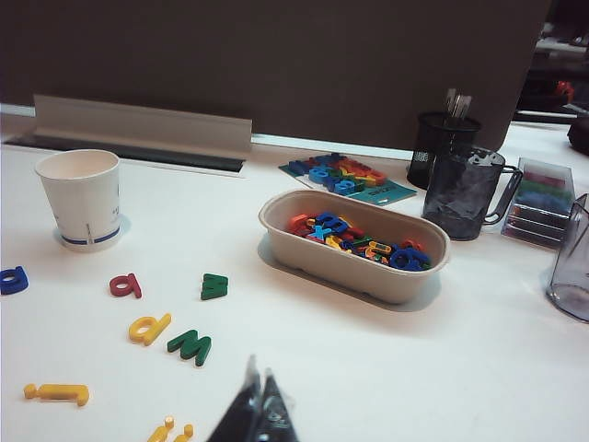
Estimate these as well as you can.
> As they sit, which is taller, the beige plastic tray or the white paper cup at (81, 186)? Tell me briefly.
The one that's taller is the white paper cup.
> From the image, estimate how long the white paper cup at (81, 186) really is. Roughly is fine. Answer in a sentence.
In real life, the white paper cup at (81, 186) is about 4 inches long.
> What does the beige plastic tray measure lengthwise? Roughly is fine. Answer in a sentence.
Along its longest axis, the beige plastic tray measures 7 inches.
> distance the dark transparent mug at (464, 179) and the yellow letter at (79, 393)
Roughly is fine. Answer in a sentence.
The actual distance between the dark transparent mug at (464, 179) and the yellow letter at (79, 393) is close to 16 inches.
